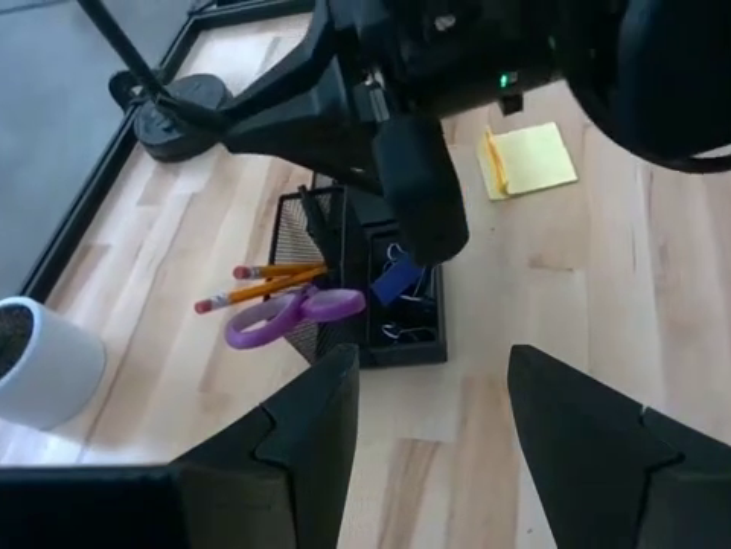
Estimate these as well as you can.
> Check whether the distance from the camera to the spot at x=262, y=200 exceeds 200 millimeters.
yes
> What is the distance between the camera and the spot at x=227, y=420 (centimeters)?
39.0 centimeters
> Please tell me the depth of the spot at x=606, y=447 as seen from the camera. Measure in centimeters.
6.5 centimeters
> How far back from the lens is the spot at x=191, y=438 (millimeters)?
387 millimeters
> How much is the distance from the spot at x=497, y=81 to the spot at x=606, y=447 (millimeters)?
188 millimeters
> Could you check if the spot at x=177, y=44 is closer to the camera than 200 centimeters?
yes
